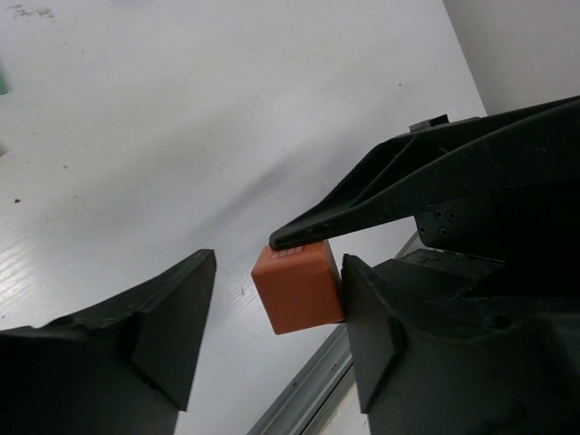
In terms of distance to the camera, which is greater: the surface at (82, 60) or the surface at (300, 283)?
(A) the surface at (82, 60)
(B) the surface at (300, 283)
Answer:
(A)
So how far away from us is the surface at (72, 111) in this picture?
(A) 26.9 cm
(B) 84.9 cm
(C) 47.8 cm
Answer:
(A)
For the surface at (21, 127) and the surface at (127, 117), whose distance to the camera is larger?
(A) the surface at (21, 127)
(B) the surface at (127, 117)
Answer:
(B)
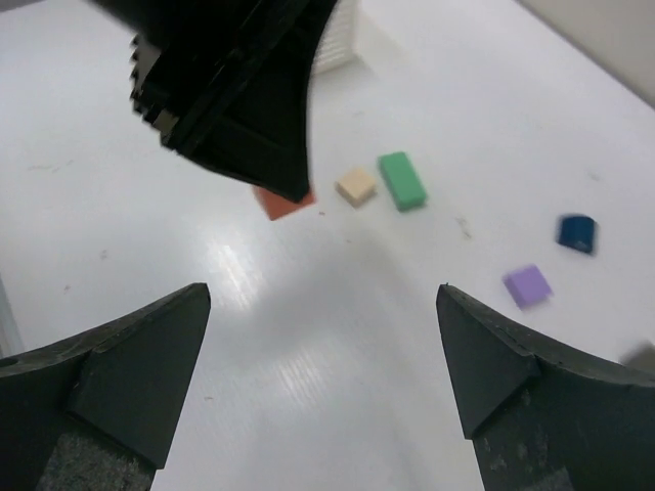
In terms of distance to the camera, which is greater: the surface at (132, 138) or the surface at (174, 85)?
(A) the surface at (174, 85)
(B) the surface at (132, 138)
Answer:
(B)
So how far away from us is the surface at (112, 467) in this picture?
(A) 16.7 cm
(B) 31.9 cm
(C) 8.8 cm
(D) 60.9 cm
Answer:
(C)
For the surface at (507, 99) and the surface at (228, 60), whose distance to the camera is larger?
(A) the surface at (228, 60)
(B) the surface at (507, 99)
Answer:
(B)
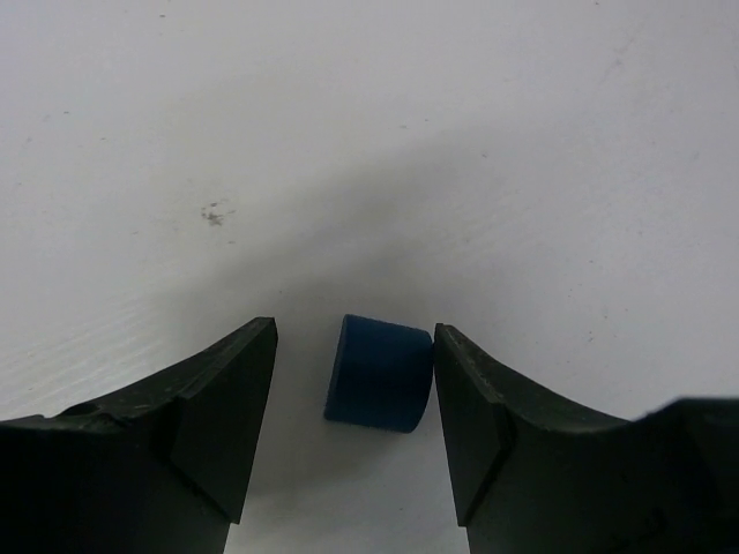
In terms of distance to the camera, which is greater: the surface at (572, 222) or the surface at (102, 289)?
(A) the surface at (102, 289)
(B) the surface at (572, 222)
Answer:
(B)
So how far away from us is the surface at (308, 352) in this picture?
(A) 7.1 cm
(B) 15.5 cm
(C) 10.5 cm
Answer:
(B)
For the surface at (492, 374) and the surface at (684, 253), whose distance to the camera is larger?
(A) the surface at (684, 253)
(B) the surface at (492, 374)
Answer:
(A)
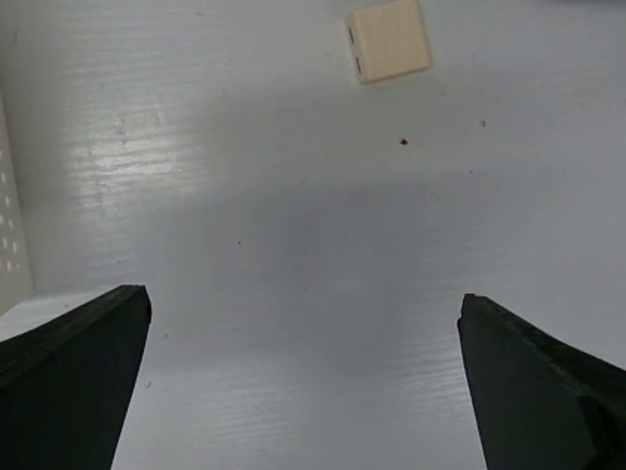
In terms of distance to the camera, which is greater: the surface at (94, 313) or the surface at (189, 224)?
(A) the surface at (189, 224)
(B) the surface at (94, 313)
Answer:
(A)
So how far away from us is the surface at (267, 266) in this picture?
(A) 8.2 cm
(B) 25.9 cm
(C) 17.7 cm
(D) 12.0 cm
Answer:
(B)
